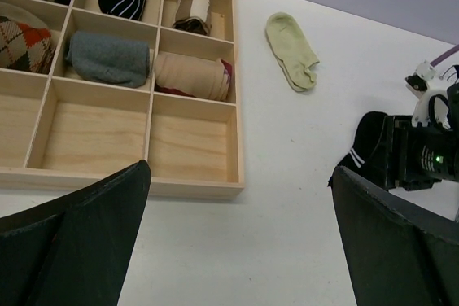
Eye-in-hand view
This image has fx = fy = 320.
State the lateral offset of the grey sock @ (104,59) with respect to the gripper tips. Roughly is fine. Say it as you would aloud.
Left: one hundred eighty-three millimetres.

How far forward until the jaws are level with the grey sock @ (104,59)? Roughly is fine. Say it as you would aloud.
Two hundred forty-two millimetres.

